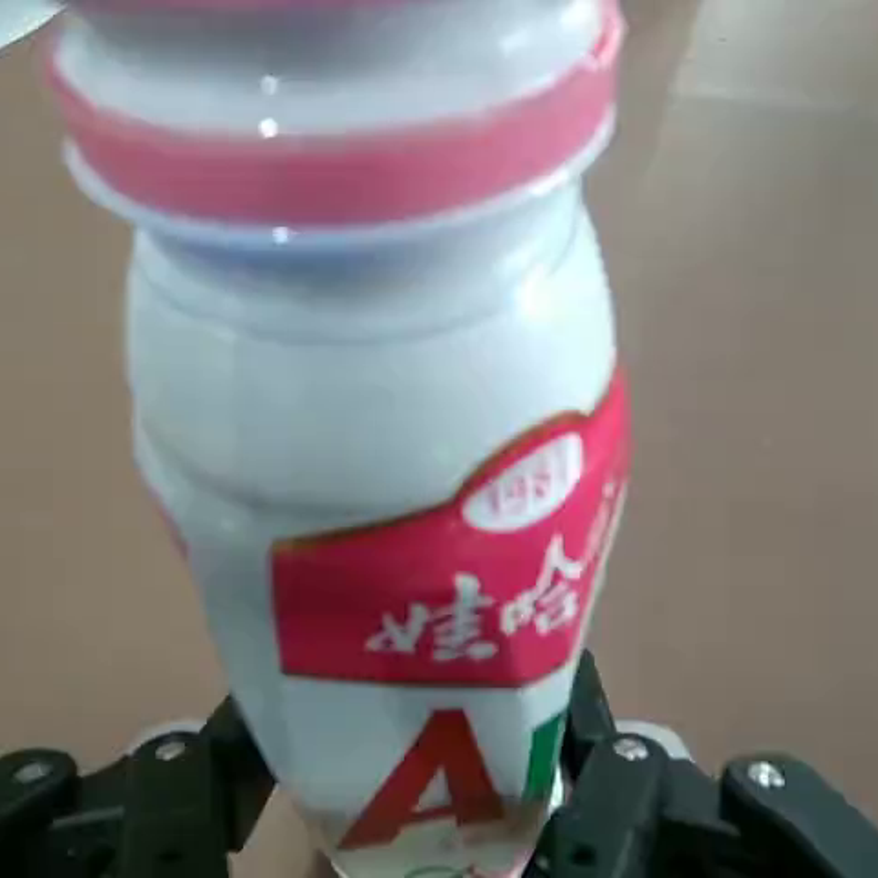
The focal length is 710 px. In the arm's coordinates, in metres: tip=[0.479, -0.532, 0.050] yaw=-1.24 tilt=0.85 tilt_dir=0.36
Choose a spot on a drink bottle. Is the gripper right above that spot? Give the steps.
Drink bottle: pixel (381, 458)
Going straight down, the gripper lands at: (444, 756)
Offset right in the image ≈ 0.006 m (measured in the arm's xy plane; from this camera angle, the point appears left of the landing spot)
Offset up in the image ≈ -0.028 m (measured in the arm's xy plane; from this camera angle, the point appears above the landing spot)
Image right, in the arm's axes = (cos(yaw), sin(yaw)) = (cos(-1.24), sin(-1.24)) = (0.325, -0.946)
Image up, in the arm's axes = (-sin(yaw), cos(yaw)) = (0.946, 0.325)
Move = offset right · image right + offset up · image up = 0.006 · (0.325, -0.946) + (-0.028) · (0.946, 0.325) = (-0.025, -0.015) m
New position = tip + move = (0.479, -0.532) + (-0.025, -0.015) = (0.454, -0.547) m
Distance to move = √((-0.025)² + (-0.015)²) = 0.029 m
Lined up (within 0.02 m)? 0.029 ≥ 0.02, so no
